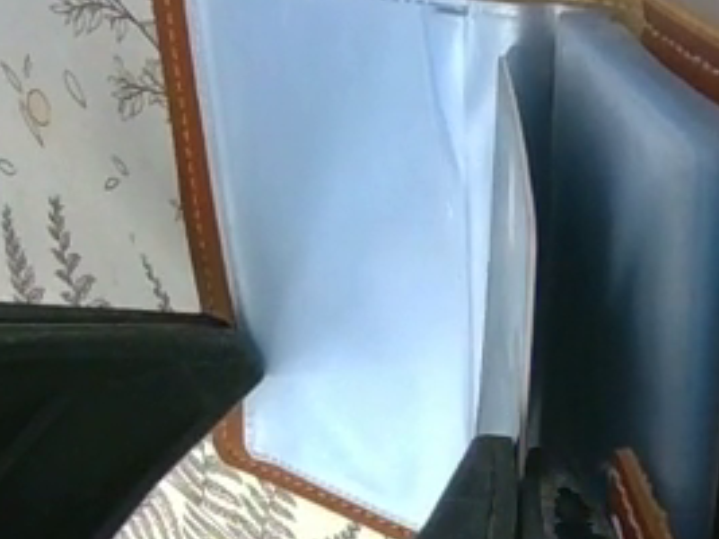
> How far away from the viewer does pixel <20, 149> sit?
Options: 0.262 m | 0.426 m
0.262 m
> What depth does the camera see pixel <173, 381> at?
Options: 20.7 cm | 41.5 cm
20.7 cm
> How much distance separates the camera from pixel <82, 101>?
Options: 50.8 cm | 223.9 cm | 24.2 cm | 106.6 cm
24.2 cm
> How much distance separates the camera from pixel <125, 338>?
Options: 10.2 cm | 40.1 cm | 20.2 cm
20.2 cm
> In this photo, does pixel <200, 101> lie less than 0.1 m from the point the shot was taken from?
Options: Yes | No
No
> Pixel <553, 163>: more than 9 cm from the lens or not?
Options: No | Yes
Yes
